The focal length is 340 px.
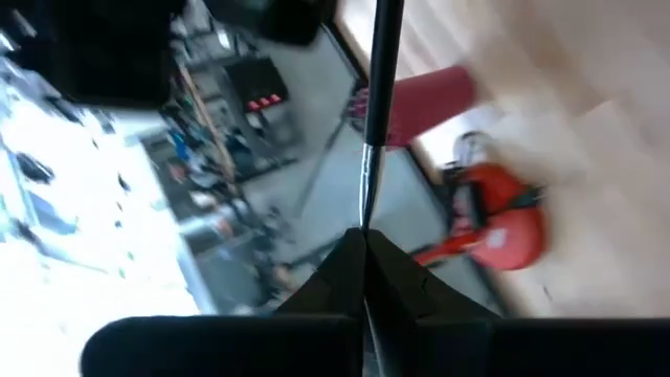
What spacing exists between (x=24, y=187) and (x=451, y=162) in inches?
159.76

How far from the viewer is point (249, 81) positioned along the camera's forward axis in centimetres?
328.5

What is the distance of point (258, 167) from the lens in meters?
3.670

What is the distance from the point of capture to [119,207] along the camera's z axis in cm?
338.9

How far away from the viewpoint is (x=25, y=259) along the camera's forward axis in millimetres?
3086

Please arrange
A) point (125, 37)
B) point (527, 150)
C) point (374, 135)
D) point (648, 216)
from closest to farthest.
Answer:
1. point (374, 135)
2. point (125, 37)
3. point (648, 216)
4. point (527, 150)

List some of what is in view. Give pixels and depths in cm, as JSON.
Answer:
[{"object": "thin paintbrush", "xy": [379, 72], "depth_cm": 8.7}]

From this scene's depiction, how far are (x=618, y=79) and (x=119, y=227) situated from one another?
13.018ft

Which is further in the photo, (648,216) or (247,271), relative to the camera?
(247,271)

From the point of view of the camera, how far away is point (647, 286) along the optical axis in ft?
1.043

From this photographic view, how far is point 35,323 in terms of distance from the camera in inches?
121.83

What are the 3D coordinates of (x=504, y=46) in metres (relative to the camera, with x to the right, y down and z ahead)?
(0.174, -0.151, 0.351)

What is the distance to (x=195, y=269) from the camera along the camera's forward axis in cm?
352.4

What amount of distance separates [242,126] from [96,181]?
4.988 feet

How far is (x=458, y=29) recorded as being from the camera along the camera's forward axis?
393 mm

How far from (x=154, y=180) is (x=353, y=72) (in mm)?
3499

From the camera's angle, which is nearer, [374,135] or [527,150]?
[374,135]

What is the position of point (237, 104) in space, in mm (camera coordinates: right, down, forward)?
(-982, -856, 3318)
